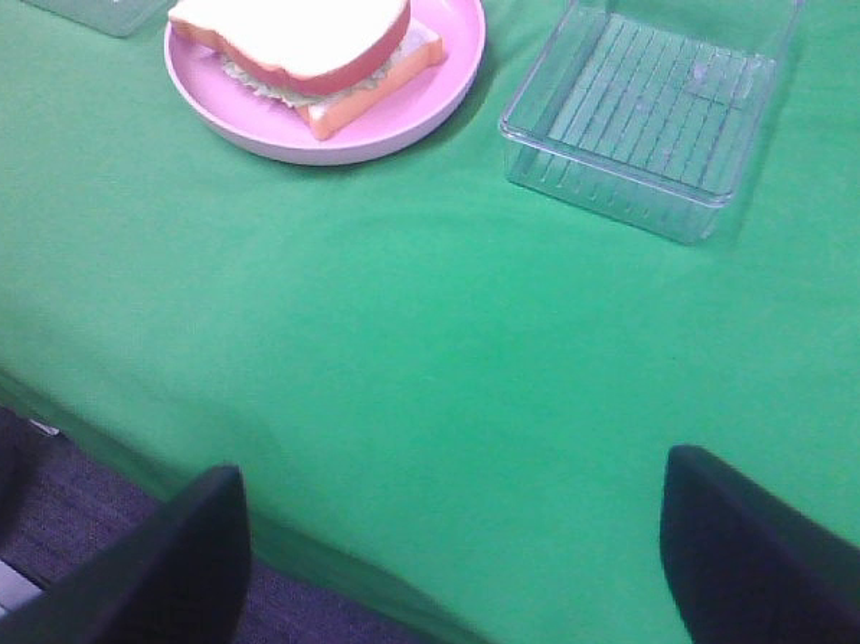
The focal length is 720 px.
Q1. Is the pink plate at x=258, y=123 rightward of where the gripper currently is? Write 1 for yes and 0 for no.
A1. 0

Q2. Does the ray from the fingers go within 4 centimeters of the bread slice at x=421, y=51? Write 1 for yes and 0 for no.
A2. 0

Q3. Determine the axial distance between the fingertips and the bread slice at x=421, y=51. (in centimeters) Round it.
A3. 40

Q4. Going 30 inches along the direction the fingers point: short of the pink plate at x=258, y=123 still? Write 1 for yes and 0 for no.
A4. 0

